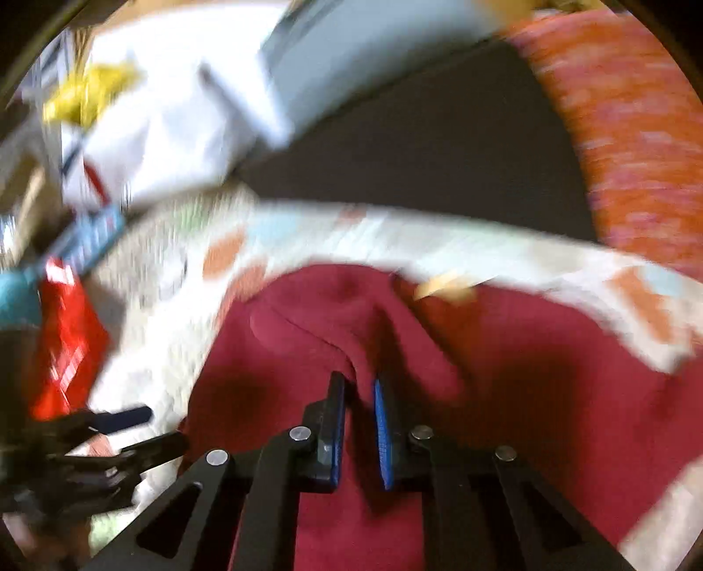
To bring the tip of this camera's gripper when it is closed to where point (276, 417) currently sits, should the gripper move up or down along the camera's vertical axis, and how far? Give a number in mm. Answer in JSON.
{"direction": "down", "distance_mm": 40}

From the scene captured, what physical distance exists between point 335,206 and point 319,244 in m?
0.11

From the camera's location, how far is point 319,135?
347 mm

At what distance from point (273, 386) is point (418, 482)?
15.3cm

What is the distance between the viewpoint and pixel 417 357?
181mm

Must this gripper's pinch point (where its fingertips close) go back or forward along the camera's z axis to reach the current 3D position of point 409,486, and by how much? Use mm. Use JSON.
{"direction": "back", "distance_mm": 62}

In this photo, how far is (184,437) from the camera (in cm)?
14.4

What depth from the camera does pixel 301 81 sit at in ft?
0.97

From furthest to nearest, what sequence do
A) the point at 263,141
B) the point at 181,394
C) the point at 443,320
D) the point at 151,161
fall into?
the point at 263,141
the point at 151,161
the point at 181,394
the point at 443,320

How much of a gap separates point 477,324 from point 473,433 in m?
0.09

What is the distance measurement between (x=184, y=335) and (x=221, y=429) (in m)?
0.16

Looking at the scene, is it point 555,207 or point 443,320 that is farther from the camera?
point 555,207

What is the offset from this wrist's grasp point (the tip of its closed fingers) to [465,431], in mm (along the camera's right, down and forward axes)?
(68, 38, 17)

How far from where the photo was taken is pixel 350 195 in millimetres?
381

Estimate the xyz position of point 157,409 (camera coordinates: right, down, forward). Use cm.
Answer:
(-21.0, 10.5, 22.2)

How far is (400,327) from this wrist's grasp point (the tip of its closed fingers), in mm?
79

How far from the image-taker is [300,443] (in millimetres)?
77

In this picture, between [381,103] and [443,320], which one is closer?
[443,320]

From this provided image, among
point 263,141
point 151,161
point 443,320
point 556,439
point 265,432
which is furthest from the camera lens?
point 263,141

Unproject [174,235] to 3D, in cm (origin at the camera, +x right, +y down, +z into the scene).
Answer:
(-36.1, -15.3, 44.6)

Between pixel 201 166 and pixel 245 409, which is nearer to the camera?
pixel 245 409

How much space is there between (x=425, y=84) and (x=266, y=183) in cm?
33.9

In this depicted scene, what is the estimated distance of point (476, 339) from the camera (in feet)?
0.62

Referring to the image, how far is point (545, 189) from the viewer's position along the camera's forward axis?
0.24 m

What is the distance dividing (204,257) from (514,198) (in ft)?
1.45

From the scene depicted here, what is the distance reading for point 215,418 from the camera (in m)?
0.18

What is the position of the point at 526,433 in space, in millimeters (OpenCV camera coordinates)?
(111, 78, 135)
